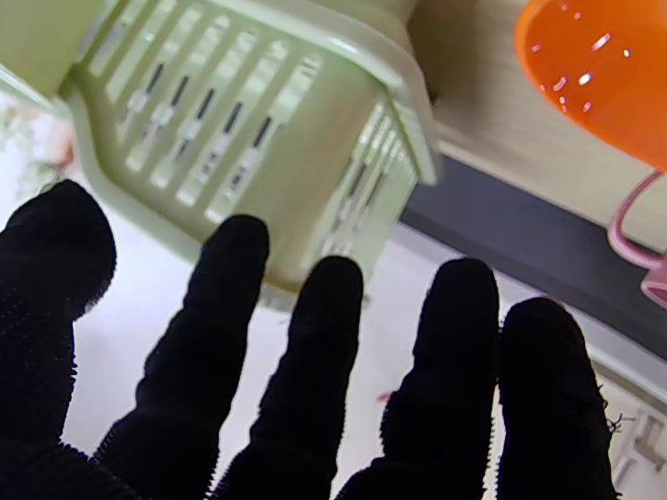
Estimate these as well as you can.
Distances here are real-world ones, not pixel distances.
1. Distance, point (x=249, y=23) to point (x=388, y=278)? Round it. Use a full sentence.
The distance separating point (x=249, y=23) and point (x=388, y=278) is roughly 45 centimetres.
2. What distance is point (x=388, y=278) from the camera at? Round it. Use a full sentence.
Along the camera's viewing axis, point (x=388, y=278) is 67 centimetres out.
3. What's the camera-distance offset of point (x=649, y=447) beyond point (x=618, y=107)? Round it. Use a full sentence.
Seen from the camera, point (x=649, y=447) lies further off than point (x=618, y=107) by about 33 centimetres.
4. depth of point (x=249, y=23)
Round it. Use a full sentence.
Point (x=249, y=23) appears at a camera distance of 27 centimetres.
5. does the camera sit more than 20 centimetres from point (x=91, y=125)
yes
